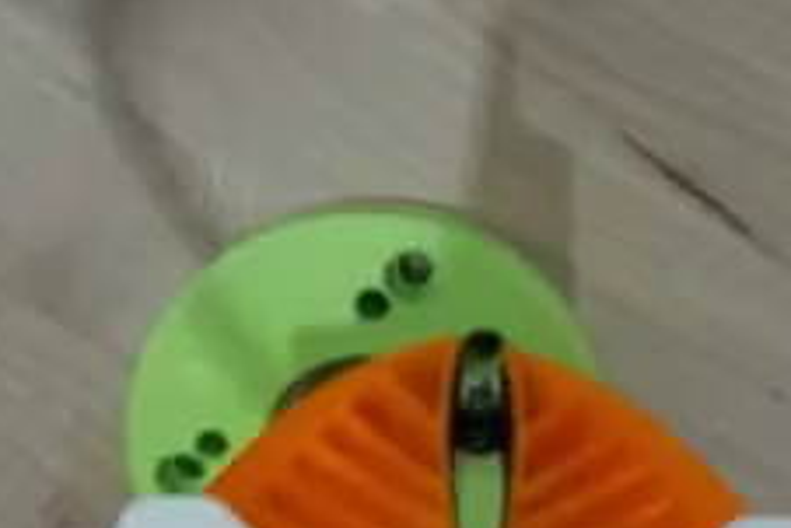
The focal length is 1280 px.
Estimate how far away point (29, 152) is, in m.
0.24
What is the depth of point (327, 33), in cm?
23.4
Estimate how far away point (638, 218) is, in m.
0.24
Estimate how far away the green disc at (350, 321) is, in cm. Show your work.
Real size: about 7.7 cm
Edge pixels: (132, 386), (535, 267)
Size in pixels = sqrt((535 - 132)^2 + (386 - 267)^2) = 420 px
Distance from the camera = focal length * real size / size in pixels = 1280 * 7.7 / 420 = 23.5 cm
